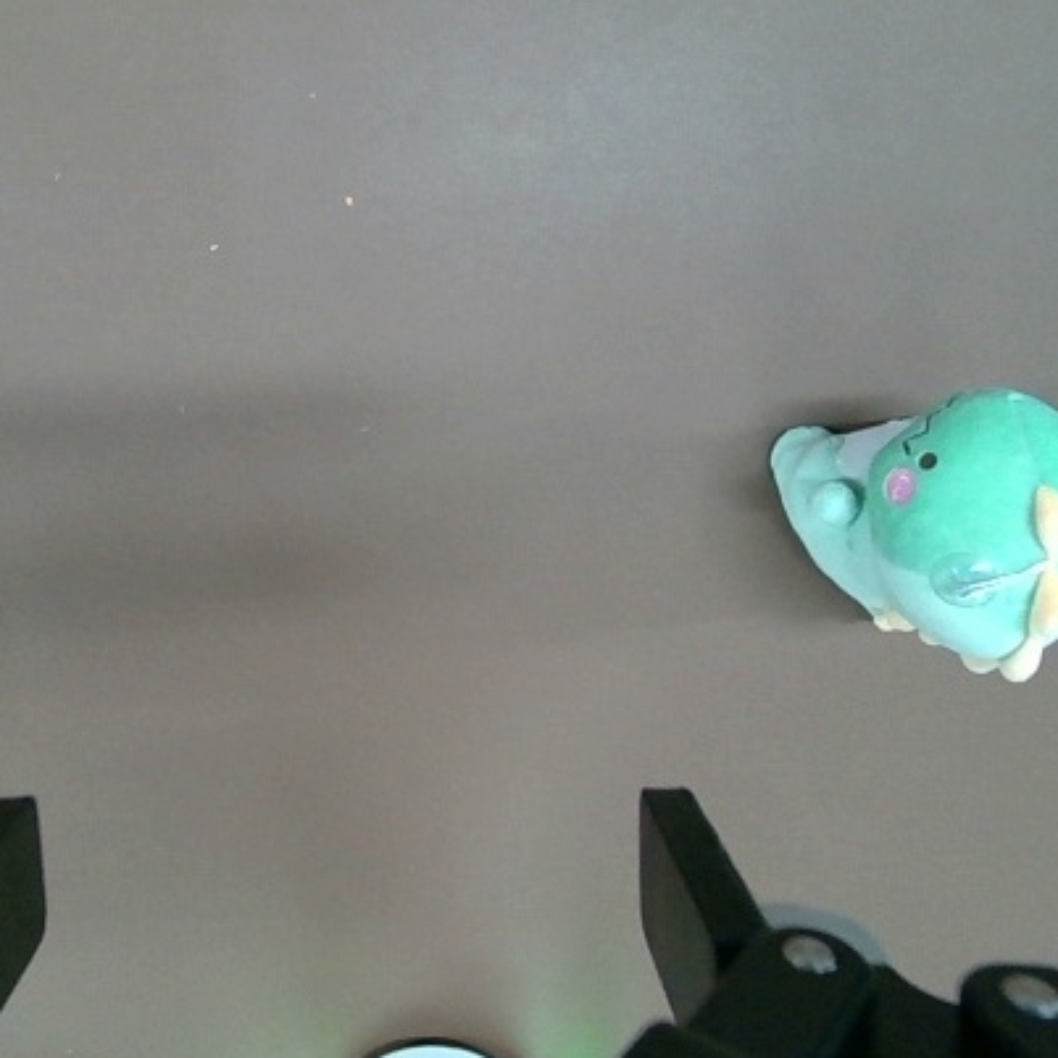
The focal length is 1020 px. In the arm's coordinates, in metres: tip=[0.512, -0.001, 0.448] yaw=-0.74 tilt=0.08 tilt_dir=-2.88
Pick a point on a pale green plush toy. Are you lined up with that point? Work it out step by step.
Pale green plush toy: at (967, 517)
Going straight down, the gripper lands at: (414, 405)
Offset right in the picture ≈ 0.246 m
Offset up in the picture ≈ -0.029 m
Picture right, in the arm's axes = (cos(yaw), sin(yaw)) = (cos(-0.74), sin(-0.74)) = (0.738, -0.674)
Picture up, in the arm's axes = (-sin(yaw), cos(yaw)) = (0.674, 0.738)
Move = offset right × picture right + offset up × picture up = 0.246 × (0.738, -0.674) + (-0.029) × (0.674, 0.738) = (0.162, -0.187) m
Goal = tip + move = (0.512, -0.001) + (0.162, -0.187) = (0.674, -0.188) m
Length of the move = √(0.162² + (-0.187)²) = 0.247 m
Lined up (within 0.02 m)? 0.247 ≥ 0.02, so no
